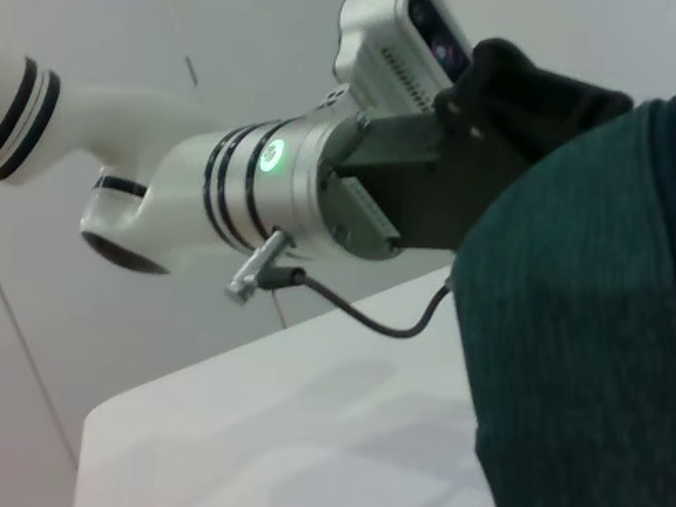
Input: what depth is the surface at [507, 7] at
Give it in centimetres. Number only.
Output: 115.4
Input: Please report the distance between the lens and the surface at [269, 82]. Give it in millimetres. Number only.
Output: 1403
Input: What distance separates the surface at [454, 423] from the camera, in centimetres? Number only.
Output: 55.4
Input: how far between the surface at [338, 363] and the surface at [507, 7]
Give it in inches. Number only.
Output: 24.5
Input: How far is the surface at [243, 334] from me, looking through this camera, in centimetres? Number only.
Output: 149.5
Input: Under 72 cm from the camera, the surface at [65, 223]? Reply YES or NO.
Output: NO.
